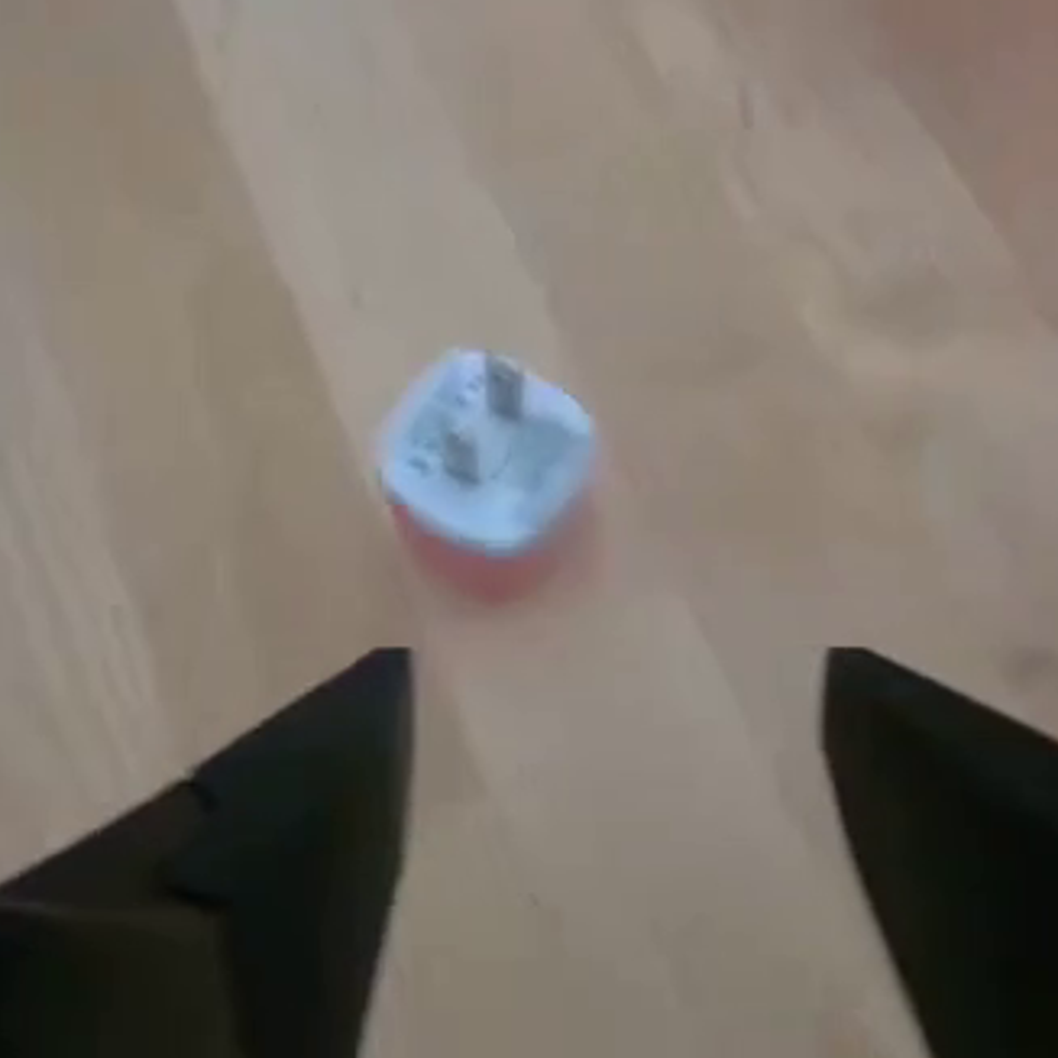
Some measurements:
What does the small pink-and-white plug @ x=486, y=454 measure across? Tell me briefly.
Answer: Around 3.2 centimetres across.
